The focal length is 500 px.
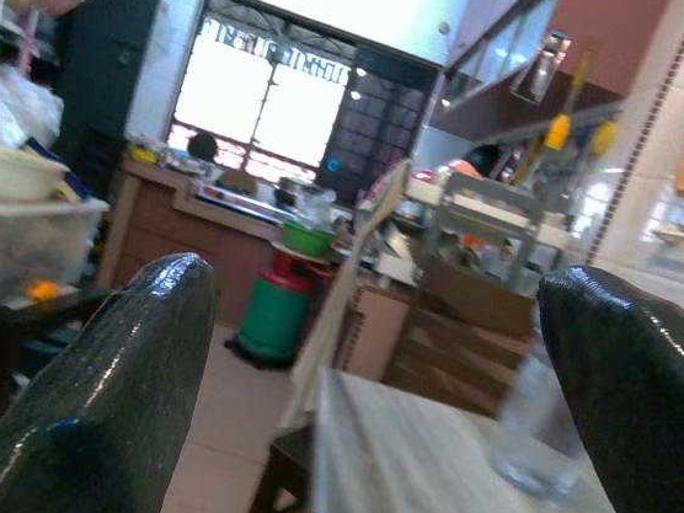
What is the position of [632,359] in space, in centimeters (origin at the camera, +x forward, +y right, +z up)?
(7.2, 4.2, -1.5)

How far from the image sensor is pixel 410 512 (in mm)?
364

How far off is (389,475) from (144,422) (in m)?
0.377

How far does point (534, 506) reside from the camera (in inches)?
17.24

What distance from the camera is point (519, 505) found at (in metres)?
0.432

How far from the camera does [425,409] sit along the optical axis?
1.877 feet

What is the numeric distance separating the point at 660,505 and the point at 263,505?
3.196 feet

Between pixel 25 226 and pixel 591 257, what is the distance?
1.329 m

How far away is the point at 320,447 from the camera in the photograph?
0.412 metres

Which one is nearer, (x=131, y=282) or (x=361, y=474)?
(x=131, y=282)

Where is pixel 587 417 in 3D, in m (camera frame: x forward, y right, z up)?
(0.088, 0.043, -0.028)

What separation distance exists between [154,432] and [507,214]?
124.7cm

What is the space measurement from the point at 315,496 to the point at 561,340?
301 mm

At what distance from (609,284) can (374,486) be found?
345mm

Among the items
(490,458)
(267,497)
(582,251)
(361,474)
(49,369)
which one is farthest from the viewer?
(582,251)

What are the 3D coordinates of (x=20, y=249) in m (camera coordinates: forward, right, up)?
(1.077, -0.704, 0.016)

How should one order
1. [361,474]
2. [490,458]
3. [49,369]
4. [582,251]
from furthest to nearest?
[582,251] > [490,458] > [361,474] > [49,369]

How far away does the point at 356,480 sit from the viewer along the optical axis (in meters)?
0.381

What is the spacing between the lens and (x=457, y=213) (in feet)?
4.067

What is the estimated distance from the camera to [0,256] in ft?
3.379

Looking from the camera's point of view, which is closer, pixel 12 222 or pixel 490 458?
pixel 490 458

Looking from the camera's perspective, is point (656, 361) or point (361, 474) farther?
point (361, 474)

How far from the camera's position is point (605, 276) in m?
0.088
